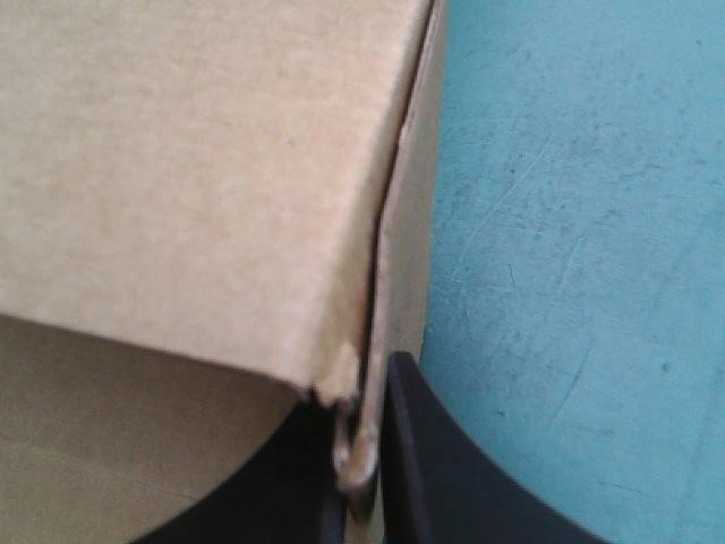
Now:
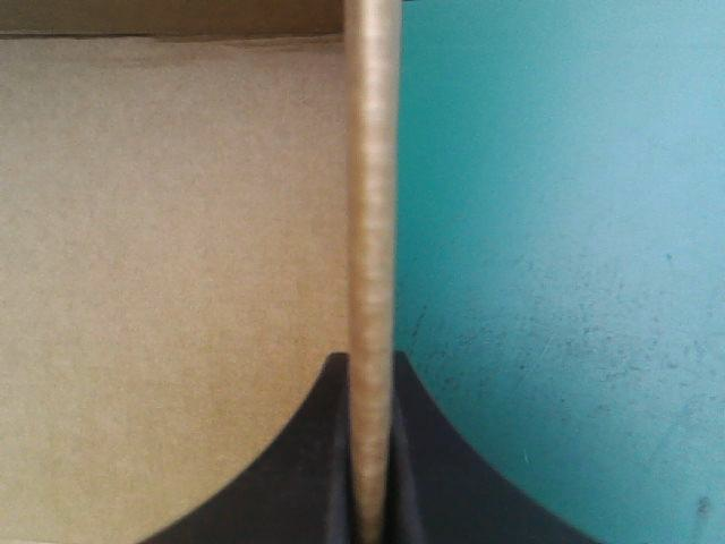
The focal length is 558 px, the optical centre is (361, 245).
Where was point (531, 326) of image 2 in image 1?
[526, 124]
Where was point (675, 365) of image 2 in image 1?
[703, 160]
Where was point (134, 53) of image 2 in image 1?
out of view
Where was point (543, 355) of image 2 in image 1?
[540, 155]
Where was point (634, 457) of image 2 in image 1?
[655, 264]
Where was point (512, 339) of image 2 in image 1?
[501, 139]
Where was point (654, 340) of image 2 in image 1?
[678, 133]
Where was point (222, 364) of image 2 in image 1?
out of view
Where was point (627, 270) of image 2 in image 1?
[645, 58]
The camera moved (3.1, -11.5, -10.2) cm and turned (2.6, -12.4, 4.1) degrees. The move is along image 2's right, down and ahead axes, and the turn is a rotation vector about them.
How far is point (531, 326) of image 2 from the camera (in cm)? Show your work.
In image 1: (526, 124)
Lens distortion: small
With the camera's turn undone = (526, 124) rotated by (-2.6, 12.4, -4.1) degrees = (657, 124)
Parallax in y = 124 - 326 = -202 px
Pixels from centre = 124 - 245 = -121 px
Depth = (focal length * move down - pixels from centre * move ahead) / parallax = (558 * (-11.5) - (-121) * (-10.2)) / (-202) = (-6417 - 1234.2) / (-202) = -7651.2 / (-202) = 37.9 cm
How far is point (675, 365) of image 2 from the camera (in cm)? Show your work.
In image 1: (703, 160)
Lens distortion: small
With the camera's turn undone = (703, 160) rotated by (-2.6, 12.4, -4.1) degrees = (886, 140)
Parallax in y = 140 - 365 = -225 px
Pixels from centre = 140 - 245 = -105 px
Depth = (focal length * move down - pixels from centre * move ahead) / parallax = (558 * (-11.5) - (-105) * (-10.2)) / (-225) = (-6417 - 1071) / (-225) = -7488 / (-225) = 33.3 cm
